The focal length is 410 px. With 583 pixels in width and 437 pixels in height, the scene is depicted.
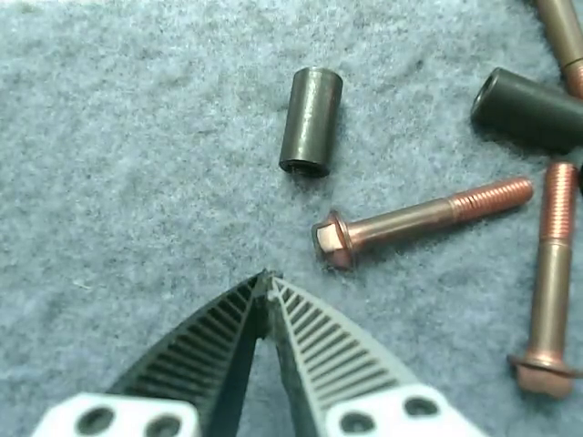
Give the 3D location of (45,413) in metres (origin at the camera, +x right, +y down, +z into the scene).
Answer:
(-0.083, 0.066, 0.137)

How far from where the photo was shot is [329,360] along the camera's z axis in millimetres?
91

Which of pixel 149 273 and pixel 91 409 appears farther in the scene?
pixel 149 273

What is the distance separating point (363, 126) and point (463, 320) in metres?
0.07

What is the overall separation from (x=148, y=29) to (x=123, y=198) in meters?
0.07

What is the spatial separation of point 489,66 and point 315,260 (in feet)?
0.31

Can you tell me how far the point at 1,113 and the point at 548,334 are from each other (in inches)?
8.17

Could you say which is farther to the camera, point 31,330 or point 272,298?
point 31,330

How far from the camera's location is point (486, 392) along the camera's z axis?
13.1 centimetres

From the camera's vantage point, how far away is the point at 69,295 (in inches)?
5.67

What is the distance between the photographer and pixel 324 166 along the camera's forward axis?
0.14 meters

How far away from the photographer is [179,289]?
0.14 m

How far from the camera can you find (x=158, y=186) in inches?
5.90

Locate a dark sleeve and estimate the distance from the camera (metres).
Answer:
[311, 119], 0.136 metres

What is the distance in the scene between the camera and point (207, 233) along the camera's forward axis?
14.5 centimetres

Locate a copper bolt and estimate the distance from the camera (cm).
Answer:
(420, 222), 13.3 cm

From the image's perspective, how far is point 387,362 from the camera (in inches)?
3.51

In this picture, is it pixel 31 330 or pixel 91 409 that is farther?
pixel 31 330

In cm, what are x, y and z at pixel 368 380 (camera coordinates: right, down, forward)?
(1.6, 3.3, 8.5)
